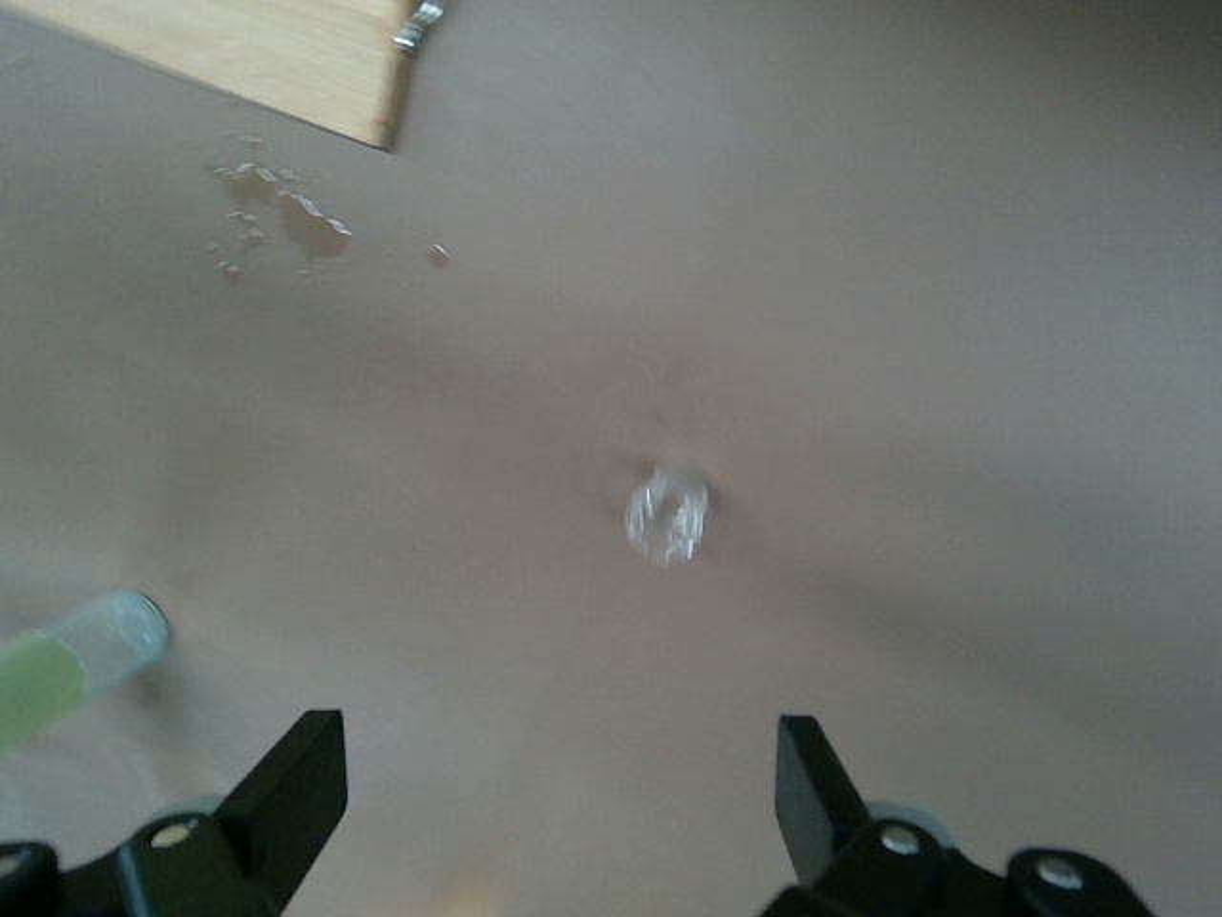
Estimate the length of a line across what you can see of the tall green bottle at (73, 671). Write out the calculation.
Physical size: about 6.5 cm
Opposite edges: (47, 627), (89, 696)
Size in pixels = sqrt((89 - 47)^2 + (696 - 627)^2) = 81 px
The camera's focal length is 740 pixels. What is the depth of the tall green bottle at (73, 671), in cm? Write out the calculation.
Depth = focal length * physical size / size in pixels = 740 * 6.5 / 81 = 59.4 cm
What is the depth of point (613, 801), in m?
0.602
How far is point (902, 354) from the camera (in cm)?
45.7
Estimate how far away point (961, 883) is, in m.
0.101
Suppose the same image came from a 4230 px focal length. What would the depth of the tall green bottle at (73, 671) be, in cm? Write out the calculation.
Depth = focal length * physical size / size in pixels = 4230 * 6.5 / 81 = 339.4 cm
